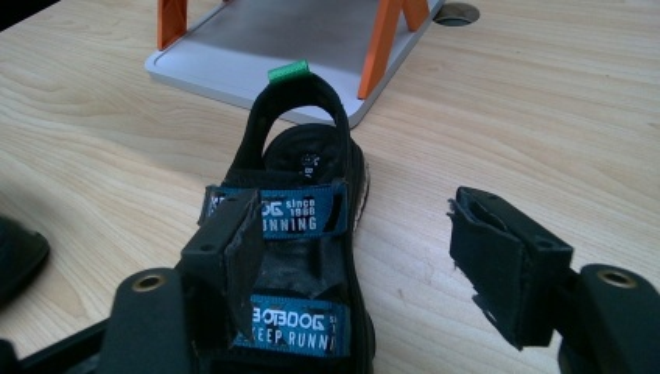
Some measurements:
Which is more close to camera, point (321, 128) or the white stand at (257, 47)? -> Point (321, 128) is nearer.
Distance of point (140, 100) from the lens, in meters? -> Its depth is about 0.326m.
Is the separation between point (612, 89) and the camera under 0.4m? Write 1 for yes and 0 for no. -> 1
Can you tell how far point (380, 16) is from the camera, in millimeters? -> 243mm, roughly.
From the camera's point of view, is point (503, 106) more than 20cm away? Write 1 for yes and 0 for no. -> 1
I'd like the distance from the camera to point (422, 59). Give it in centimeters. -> Depth: 30.9cm.
